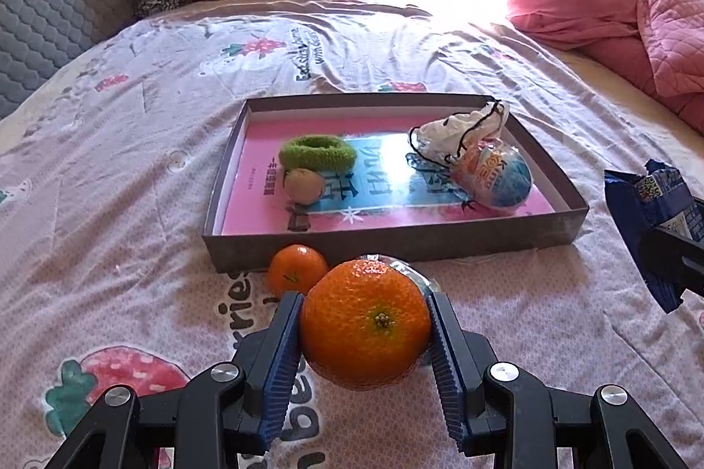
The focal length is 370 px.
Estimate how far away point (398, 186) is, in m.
0.334
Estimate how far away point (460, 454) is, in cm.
16.2
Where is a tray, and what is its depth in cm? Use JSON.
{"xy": [392, 209], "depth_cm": 30.8}
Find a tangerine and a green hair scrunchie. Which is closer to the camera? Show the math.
Tangerine: at (366, 320), depth ≈ 9.8 cm
Green hair scrunchie: at (315, 153), depth ≈ 30.1 cm
Depths: 9.8 < 30.1
Answer: tangerine
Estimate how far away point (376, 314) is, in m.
0.099
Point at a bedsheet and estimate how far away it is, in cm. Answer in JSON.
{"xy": [68, 277], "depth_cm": 22.6}
